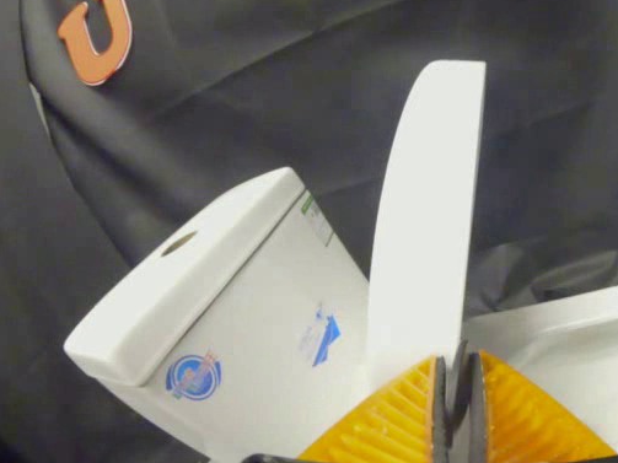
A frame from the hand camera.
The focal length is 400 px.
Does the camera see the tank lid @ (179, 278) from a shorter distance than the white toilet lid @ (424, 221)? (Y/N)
N

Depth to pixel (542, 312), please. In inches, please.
17.3 in

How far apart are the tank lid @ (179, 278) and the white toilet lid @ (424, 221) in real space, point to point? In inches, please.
8.8 in

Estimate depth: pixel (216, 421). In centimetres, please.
27.5 cm

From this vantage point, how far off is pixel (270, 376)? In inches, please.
13.8 in

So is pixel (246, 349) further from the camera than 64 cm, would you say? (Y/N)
N

